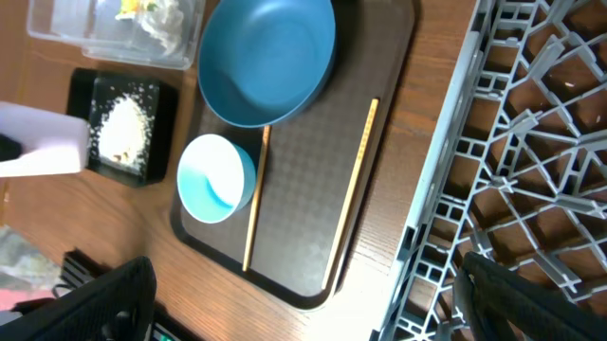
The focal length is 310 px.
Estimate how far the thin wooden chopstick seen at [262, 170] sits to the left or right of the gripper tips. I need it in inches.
left: 2.2

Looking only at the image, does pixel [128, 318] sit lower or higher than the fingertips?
lower

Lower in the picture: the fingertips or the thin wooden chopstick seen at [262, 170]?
the fingertips

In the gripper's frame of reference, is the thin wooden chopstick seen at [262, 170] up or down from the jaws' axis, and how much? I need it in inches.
down: 4.3

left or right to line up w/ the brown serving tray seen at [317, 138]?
right

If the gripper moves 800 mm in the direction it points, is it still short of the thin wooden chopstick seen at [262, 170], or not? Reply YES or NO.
NO

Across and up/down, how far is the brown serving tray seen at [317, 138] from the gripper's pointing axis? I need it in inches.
right: 0.8; down: 2.3

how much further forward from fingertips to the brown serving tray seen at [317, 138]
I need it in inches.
11.9

